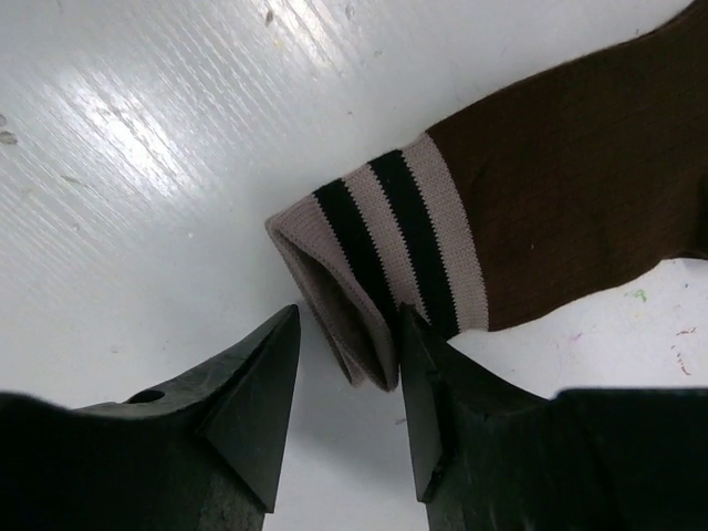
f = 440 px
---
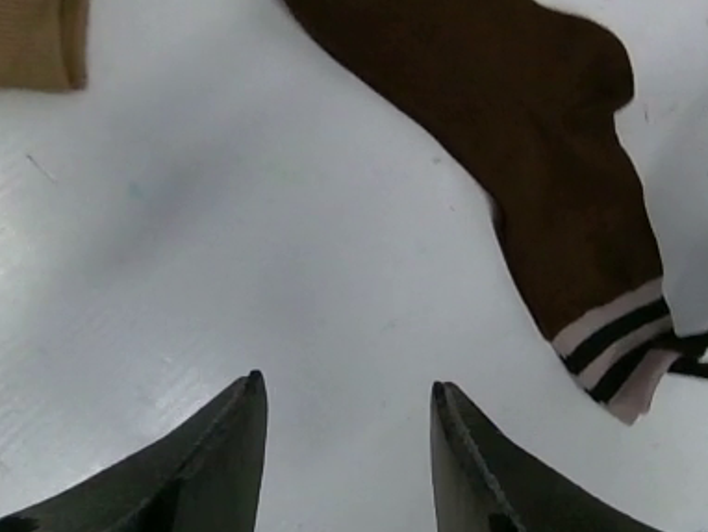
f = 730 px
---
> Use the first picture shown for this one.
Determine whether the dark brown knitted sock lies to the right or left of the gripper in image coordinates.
right
